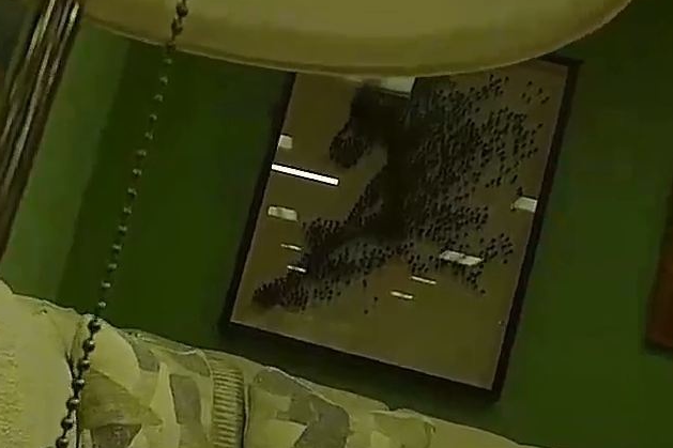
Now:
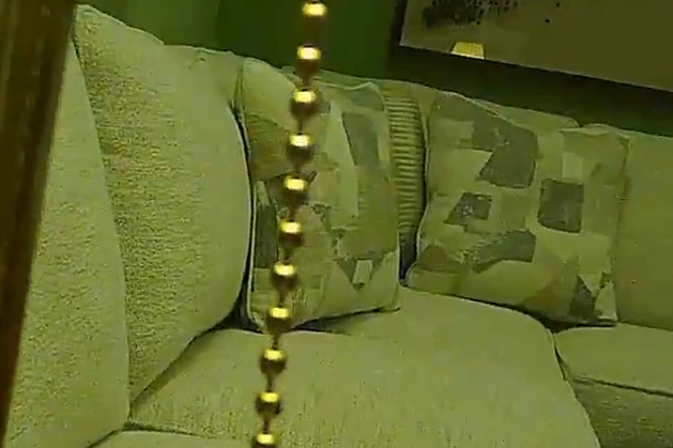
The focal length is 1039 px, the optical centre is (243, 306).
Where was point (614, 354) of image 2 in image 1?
out of view
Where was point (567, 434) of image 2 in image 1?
out of view
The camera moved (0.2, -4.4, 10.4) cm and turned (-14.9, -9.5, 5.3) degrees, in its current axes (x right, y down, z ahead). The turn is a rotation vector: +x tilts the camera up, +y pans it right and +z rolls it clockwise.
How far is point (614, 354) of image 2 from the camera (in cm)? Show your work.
Same point in image 1: out of view, so can't triangulate
Depth by eye ≈ 201.4 cm
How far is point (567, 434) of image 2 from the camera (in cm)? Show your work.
Same point in image 1: out of view, so can't triangulate
Depth by eye ≈ 132.4 cm
